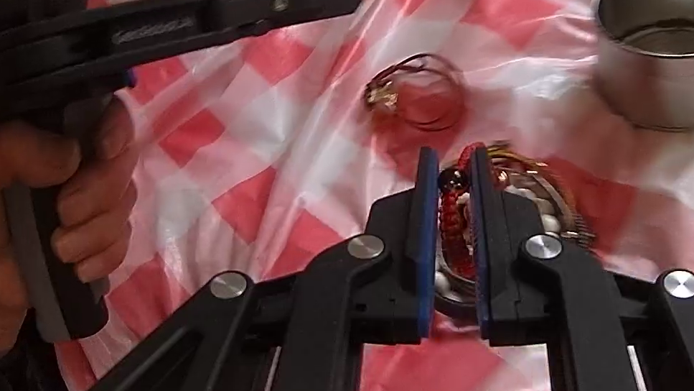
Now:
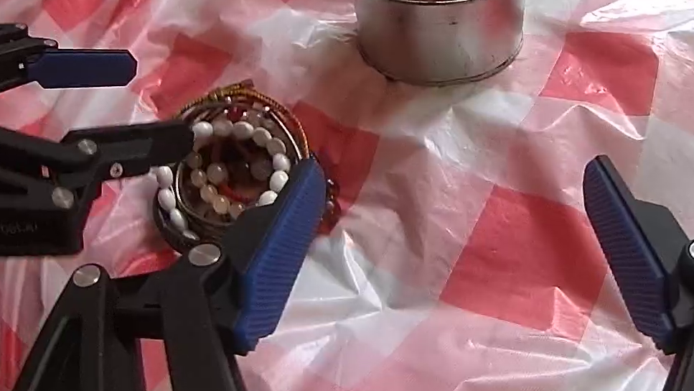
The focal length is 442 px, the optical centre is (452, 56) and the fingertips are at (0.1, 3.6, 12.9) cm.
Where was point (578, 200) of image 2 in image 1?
out of view
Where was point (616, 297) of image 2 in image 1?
out of view
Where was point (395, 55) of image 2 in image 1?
[641, 104]
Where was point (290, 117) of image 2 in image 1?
[550, 176]
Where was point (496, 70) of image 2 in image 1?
out of view
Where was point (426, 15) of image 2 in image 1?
[678, 67]
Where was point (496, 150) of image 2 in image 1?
out of view
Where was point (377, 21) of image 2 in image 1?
[624, 72]
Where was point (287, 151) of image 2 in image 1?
[554, 211]
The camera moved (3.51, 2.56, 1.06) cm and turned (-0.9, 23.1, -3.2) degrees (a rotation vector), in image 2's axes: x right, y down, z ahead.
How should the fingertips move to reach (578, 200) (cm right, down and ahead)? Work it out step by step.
Same point in image 1: out of view, so can't triangulate
Depth ≈ 17.1 cm
Right of the camera ≈ 5.2 cm
Down from the camera ≈ 5.9 cm
Offset = (right, down, depth) − fingertips = (5.2, 5.9, 17.1) − (0.1, 3.6, 12.9) = (5.1, 2.3, 4.2) cm
Would the fingertips close on that exact spot? no
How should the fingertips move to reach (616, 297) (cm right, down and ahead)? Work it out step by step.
Same point in image 1: out of view, so can't triangulate
Depth ≈ 14.2 cm
Right of the camera ≈ 6.2 cm
Down from the camera ≈ 9.1 cm
Offset = (right, down, depth) − fingertips = (6.2, 9.1, 14.2) − (0.1, 3.6, 12.9) = (6.1, 5.5, 1.3) cm
Would the fingertips close on that exact spot? no
